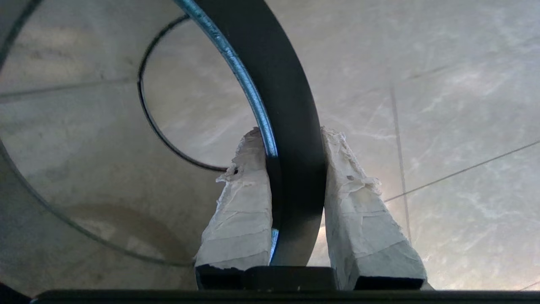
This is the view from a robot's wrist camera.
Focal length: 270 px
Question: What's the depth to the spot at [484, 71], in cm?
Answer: 72.8 centimetres.

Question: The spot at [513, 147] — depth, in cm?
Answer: 82.5 centimetres.

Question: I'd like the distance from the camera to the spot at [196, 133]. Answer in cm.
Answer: 61.5 centimetres.

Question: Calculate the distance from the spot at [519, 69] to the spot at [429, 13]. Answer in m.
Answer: 0.323 metres.

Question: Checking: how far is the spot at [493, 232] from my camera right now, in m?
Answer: 0.873 metres.

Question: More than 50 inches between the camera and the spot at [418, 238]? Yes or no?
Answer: No.

